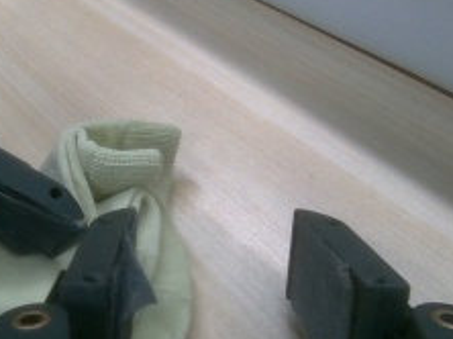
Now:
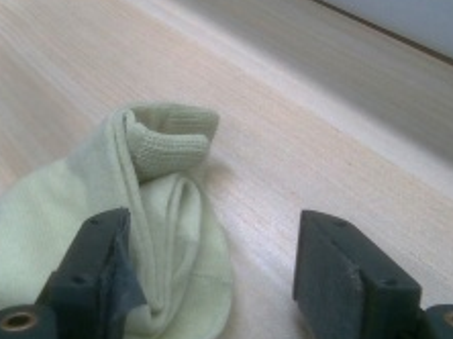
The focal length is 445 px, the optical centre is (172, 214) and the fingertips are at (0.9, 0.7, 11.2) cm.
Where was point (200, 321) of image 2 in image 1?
[162, 335]
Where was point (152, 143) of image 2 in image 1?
[102, 160]
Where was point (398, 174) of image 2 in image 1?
[358, 187]
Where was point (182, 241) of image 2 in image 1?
[142, 256]
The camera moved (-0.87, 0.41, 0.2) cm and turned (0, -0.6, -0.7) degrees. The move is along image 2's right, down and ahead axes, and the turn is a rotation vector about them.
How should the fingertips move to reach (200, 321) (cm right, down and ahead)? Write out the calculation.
Same point in image 1: (162, 335)
Lens distortion: small
Corrected for the turn = (162, 335) rotated by (0, 0.6, 0.7) degrees = (165, 335)
Parallax in x = 165 - 200 = -35 px
Pixels from centre = 165 - 172 = -7 px
Depth = (focal length * move right - pixels from centre * move ahead) / parallax = (445 * (-0.87) - (-7) * 0.2) / (-35) = (-387.15 - (-1.4)) / (-35) = -385.75 / (-35) = 11.0 cm
Right of the camera = (x - centre x) * depth / focal length = (200 - 172) * 11.0 / 445 = 0.7 cm
Down from the camera = (y - centre y) * depth / focal length = (321 - 214) * 11.0 / 445 = 2.6 cm
From the fingertips = (right, down, depth) - fingertips = (0.7, 2.6, 11.0) - (0.9, 0.7, 11.2) = (-0.2, 1.9, -0.2) cm
Between the fingers? no
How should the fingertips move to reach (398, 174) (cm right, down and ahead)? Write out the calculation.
Same point in image 1: (358, 187)
Lens distortion: small
Corrected for the turn = (358, 187) rotated by (0, 0.6, 0.7) degrees = (364, 189)
Parallax in x = 364 - 398 = -34 px
Pixels from centre = 364 - 172 = 192 px
Depth = (focal length * move right - pixels from centre * move ahead) / parallax = (445 * (-0.87) - 192 * 0.2) / (-34) = (-387.15 - 38.4) / (-34) = -425.55 / (-34) = 12.5 cm
Right of the camera = (x - centre x) * depth / focal length = (398 - 172) * 12.5 / 445 = 6.3 cm
Down from the camera = (y - centre y) * depth / focal length = (174 - 214) * 12.5 / 445 = -1.1 cm
From the fingertips = (right, down, depth) - fingertips = (6.3, -1.1, 12.5) - (0.9, 0.7, 11.2) = (5.4, -1.8, 1.3) cm
Between the fingers? no
